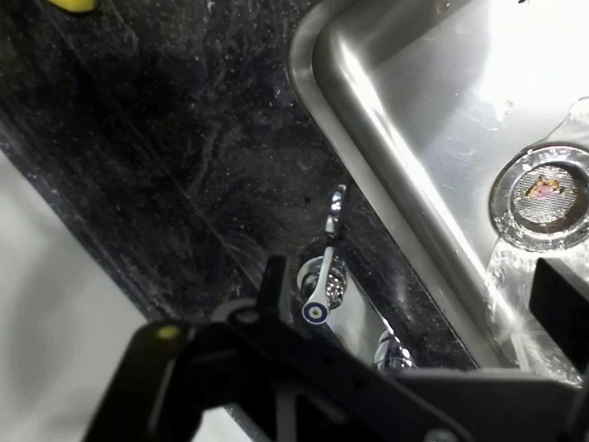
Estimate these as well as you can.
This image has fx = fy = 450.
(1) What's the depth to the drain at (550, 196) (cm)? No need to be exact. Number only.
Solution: 45
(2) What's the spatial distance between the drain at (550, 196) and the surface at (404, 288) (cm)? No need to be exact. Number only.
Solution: 22
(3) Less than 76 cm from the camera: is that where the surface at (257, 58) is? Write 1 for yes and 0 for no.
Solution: 1
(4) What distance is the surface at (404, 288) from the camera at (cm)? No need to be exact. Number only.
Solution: 35
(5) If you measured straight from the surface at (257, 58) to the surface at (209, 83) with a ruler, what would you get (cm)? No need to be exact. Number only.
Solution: 4
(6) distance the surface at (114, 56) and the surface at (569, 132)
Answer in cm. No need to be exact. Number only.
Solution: 40
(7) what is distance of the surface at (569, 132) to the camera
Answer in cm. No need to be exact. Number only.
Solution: 42
